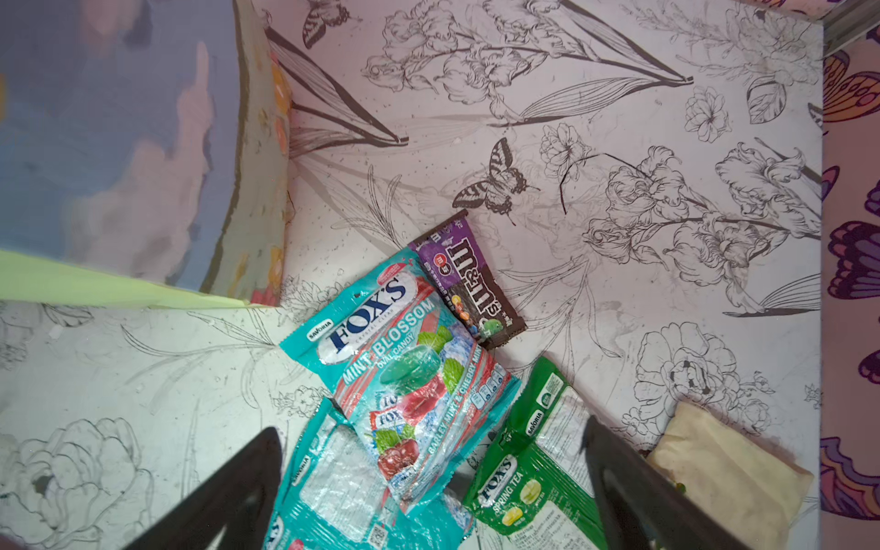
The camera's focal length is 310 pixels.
left or right to line up w/ the magenta-purple snack packet at (447, 249)?
right
How far is the teal candy bag at (423, 392) from me, looking through this camera?
25.8 centimeters
In the direction the fingers point, how far is the magenta-purple snack packet at (447, 249) ahead of the jaws?
20.0 centimeters
